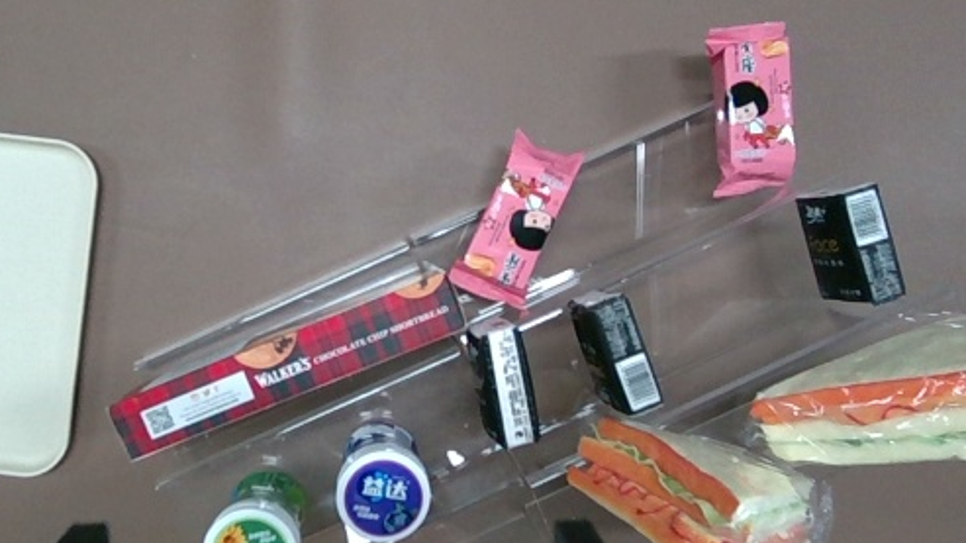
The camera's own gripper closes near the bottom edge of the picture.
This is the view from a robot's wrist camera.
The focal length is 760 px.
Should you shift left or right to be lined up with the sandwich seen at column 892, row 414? right
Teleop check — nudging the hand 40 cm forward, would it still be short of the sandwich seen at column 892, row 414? nope
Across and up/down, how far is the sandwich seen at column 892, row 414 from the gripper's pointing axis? 28.1 cm right, then 5.6 cm down
